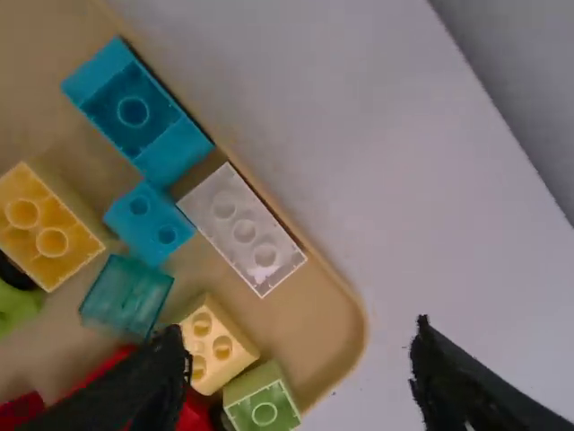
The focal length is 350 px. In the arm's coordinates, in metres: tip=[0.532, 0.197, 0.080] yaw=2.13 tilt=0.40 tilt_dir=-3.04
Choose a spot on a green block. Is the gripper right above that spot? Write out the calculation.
Green block: pixel (263, 400)
Going straight down, the gripper lands at: (265, 269)
Offset right in the image ≈ -0.003 m
Offset up in the image ≈ -0.069 m
Image right, in the arm's axes = (cos(yaw), sin(yaw)) = (cos(2.13), sin(2.13)) = (-0.531, 0.848)
Image up, in the arm's axes = (-sin(yaw), cos(yaw)) = (-0.848, -0.531)
Move = offset right × image right + offset up × image up = -0.003 × (-0.531, 0.848) + (-0.069) × (-0.848, -0.531) = (0.060, 0.034) m
New position = tip + move = (0.532, 0.197) + (0.060, 0.034) = (0.592, 0.231) m
Length of the move = √(0.060² + 0.034²) = 0.069 m
Lined up (within 0.02 m)? 0.069 ≥ 0.02, so no
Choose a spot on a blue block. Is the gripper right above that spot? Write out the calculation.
Blue block: pixel (140, 117)
Going straight down, the gripper lands at: (265, 269)
Offset right in the image ≈ -0.055 m
Offset up in the image ≈ 0.074 m
Image right, in the arm's axes = (cos(yaw), sin(yaw)) = (cos(2.13), sin(2.13)) = (-0.531, 0.848)
Image up, in the arm's axes = (-sin(yaw), cos(yaw)) = (-0.848, -0.531)
Move = offset right × image right + offset up × image up = -0.055 × (-0.531, 0.848) + 0.074 × (-0.848, -0.531) = (-0.034, -0.086) m
New position = tip + move = (0.532, 0.197) + (-0.034, -0.086) = (0.498, 0.111) m
Length of the move = √((-0.034)² + (-0.086)²) = 0.092 m
Lined up (within 0.02 m)? 0.092 ≥ 0.02, so no
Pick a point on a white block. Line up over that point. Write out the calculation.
White block: pixel (240, 231)
Going straight down, the gripper lands at: (265, 269)
Offset right in the image ≈ -0.012 m
Offset up in the image ≈ 0.020 m
Image right, in the arm's axes = (cos(yaw), sin(yaw)) = (cos(2.13), sin(2.13)) = (-0.531, 0.848)
Image up, in the arm's axes = (-sin(yaw), cos(yaw)) = (-0.848, -0.531)
Move = offset right × image right + offset up × image up = -0.012 × (-0.531, 0.848) + 0.020 × (-0.848, -0.531) = (-0.011, -0.021) m
New position = tip + move = (0.532, 0.197) + (-0.011, -0.021) = (0.521, 0.176) m
Length of the move = √((-0.011)² + (-0.021)²) = 0.024 m
Lined up already (within 0.02 m)? 0.024 ≥ 0.02, so no
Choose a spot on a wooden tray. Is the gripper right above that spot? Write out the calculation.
Wooden tray: pixel (345, 360)
Going straight down, the gripper lands at: (265, 269)
Offset right in the image ≈ 0.048 m
Offset up in the image ≈ -0.061 m
Image right, in the arm's axes = (cos(yaw), sin(yaw)) = (cos(2.13), sin(2.13)) = (-0.531, 0.848)
Image up, in the arm's axes = (-sin(yaw), cos(yaw)) = (-0.848, -0.531)
Move = offset right × image right + offset up × image up = 0.048 × (-0.531, 0.848) + (-0.061) × (-0.848, -0.531) = (0.026, 0.073) m
New position = tip + move = (0.532, 0.197) + (0.026, 0.073) = (0.558, 0.270) m
Length of the move = √(0.026² + 0.073²) = 0.077 m
Lined up (within 0.02 m)? 0.077 ≥ 0.02, so no
